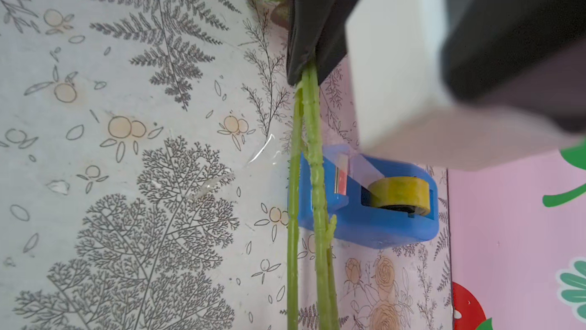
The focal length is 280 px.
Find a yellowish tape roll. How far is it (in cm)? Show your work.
Location: (398, 192)
Edges: (368, 187), (430, 198)
Span in the image = √((430 − 368)² + (198 − 187)²) = 63 px
True span ≈ 4.3 cm
Depth = focal length × true span ÷ span in the image = 280 × 4.3 ÷ 63 = 19.1 cm
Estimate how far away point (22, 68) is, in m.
0.124
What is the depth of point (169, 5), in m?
0.168
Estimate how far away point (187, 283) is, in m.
0.152
